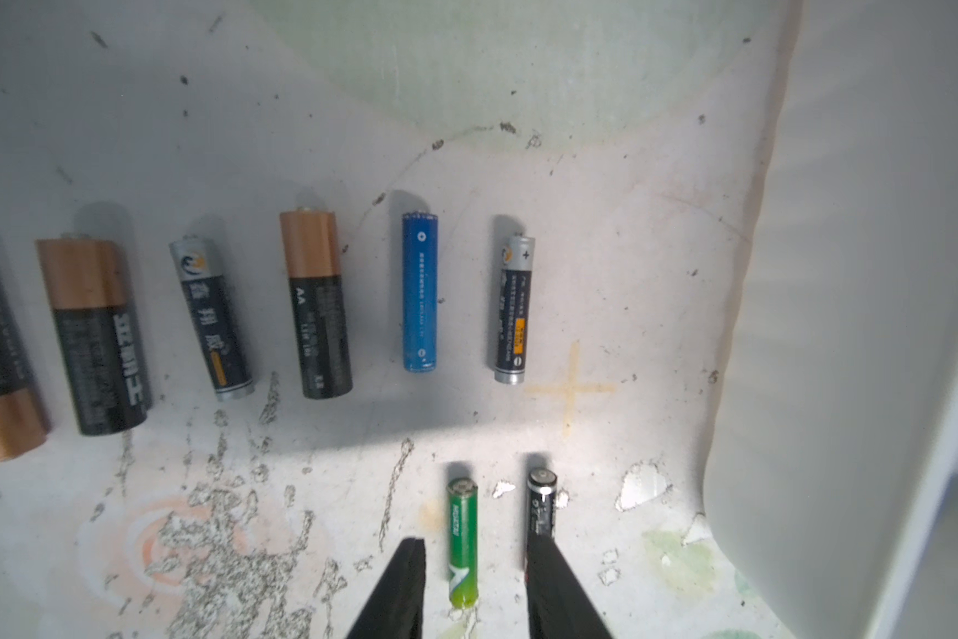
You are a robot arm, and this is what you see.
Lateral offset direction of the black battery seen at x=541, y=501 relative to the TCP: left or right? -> Right.
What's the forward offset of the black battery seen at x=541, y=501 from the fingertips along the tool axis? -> About 0.024 m.
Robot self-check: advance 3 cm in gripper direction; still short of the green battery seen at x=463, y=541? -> No.
